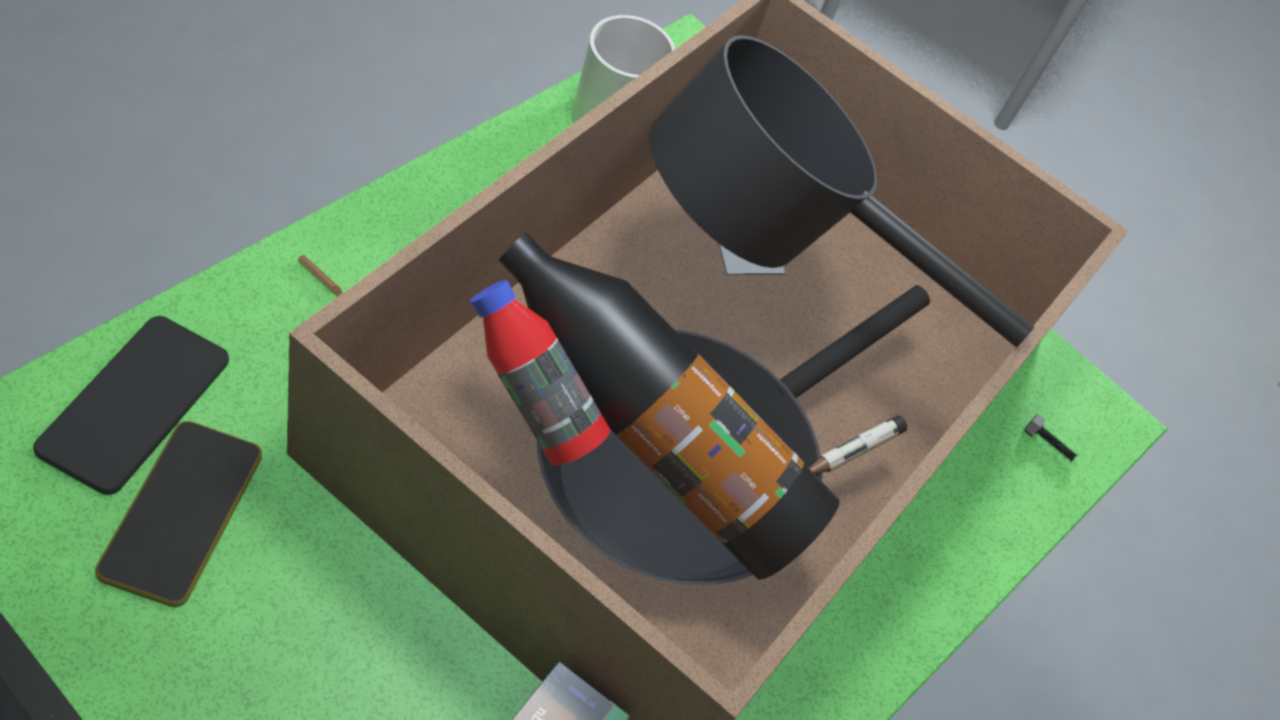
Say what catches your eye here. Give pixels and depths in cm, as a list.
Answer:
- pot (775, 190): 105.7 cm
- marker (860, 445): 113.6 cm

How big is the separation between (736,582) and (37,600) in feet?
1.725

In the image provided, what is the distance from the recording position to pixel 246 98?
216.1 centimetres

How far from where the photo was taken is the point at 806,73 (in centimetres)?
117.3

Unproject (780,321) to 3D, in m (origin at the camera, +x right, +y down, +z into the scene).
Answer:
(0.130, -0.036, 1.274)

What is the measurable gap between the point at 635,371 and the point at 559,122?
0.441 meters

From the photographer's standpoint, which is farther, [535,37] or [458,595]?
[535,37]

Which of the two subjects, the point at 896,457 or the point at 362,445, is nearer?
the point at 362,445

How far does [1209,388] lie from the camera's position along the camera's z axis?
226.7cm

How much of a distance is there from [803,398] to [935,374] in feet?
0.458

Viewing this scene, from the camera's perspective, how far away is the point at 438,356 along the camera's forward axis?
117.0 centimetres

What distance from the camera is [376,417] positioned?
0.944 m

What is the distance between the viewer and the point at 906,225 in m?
1.099

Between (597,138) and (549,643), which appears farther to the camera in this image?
(597,138)

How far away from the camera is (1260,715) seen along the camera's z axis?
76.28 inches

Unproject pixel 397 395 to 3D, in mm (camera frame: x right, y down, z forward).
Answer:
(-201, 29, 1140)

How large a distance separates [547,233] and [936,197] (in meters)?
0.375

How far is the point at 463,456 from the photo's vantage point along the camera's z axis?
112.1 cm
